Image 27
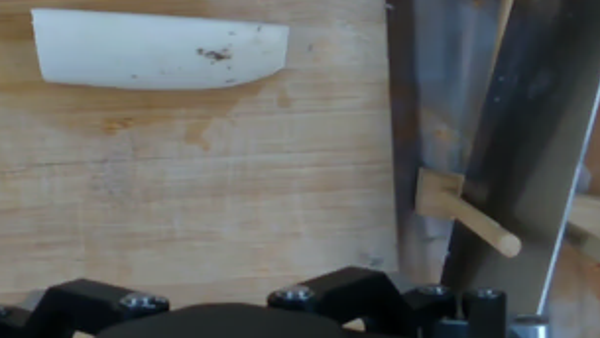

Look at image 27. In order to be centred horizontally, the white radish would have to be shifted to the right.
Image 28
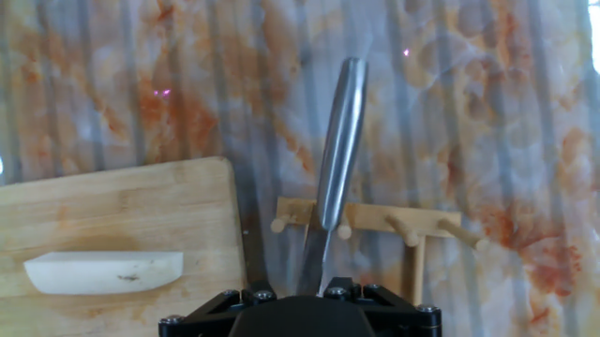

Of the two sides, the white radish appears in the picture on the left.
